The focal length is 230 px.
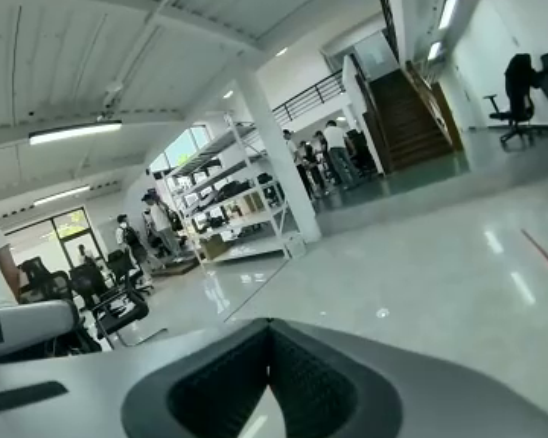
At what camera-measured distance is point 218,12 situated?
1.852m

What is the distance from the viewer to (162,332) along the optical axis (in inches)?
82.48

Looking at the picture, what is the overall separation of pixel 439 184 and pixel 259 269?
2.380 metres

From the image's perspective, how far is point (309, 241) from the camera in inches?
126.40

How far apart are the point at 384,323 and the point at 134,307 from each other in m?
1.894

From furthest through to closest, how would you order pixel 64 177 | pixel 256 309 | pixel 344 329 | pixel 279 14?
pixel 64 177 > pixel 279 14 > pixel 256 309 > pixel 344 329

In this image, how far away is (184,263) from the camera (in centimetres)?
476.9

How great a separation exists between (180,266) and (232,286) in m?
2.430

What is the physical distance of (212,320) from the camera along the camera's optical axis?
206.3 cm

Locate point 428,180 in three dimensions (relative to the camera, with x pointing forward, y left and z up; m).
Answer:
(2.521, -1.913, 0.468)

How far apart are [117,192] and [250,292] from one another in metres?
4.791

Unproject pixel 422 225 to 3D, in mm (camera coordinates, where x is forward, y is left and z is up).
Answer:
(2098, -1497, -78)

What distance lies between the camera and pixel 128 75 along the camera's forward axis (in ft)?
7.104

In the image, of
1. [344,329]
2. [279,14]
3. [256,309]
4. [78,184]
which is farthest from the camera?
[78,184]

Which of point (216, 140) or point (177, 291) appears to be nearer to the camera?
point (216, 140)

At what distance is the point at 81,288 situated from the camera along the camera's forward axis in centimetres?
260.0

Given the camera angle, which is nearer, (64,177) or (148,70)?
(148,70)

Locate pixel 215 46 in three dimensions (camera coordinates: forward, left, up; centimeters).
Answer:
(240.7, 73.0, 216.2)

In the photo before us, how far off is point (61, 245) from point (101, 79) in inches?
170.89

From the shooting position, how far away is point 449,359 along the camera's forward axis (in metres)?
0.750

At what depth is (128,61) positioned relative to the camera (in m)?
1.923

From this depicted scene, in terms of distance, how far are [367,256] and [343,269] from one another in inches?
10.74

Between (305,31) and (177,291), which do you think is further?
(177,291)
